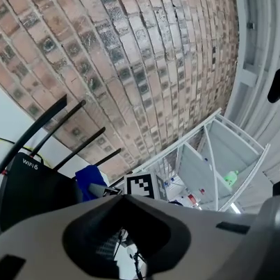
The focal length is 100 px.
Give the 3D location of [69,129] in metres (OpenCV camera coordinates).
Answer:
(-0.309, -0.048, 0.399)

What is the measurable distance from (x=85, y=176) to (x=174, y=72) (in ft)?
2.065

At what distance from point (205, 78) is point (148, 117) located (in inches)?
21.38

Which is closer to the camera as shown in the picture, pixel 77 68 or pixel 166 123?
pixel 77 68

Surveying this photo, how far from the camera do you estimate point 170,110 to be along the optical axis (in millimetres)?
680

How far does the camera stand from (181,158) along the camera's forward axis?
118.9cm

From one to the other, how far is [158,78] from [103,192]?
0.529m

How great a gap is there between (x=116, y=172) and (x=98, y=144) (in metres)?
0.373

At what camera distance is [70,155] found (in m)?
0.251

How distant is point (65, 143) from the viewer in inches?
16.67

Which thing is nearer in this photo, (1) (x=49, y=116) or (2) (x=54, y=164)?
(1) (x=49, y=116)

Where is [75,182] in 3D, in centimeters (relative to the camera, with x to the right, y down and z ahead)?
(-21.0, 14.5, 29.1)

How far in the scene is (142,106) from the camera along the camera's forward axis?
536 millimetres

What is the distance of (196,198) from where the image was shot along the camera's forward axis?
2.730ft

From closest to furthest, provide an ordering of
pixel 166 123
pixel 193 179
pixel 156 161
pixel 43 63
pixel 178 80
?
pixel 43 63 < pixel 178 80 < pixel 166 123 < pixel 156 161 < pixel 193 179

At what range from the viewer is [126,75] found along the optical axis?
393mm

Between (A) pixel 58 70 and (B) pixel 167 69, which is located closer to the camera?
(A) pixel 58 70

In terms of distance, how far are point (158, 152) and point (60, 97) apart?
84.2 cm

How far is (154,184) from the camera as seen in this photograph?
197 mm

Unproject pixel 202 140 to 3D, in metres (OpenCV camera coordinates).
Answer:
(0.853, -0.001, 1.359)

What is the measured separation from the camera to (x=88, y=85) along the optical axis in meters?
0.338

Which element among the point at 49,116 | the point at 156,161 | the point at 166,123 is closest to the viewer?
the point at 49,116

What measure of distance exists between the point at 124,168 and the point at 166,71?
73.0cm
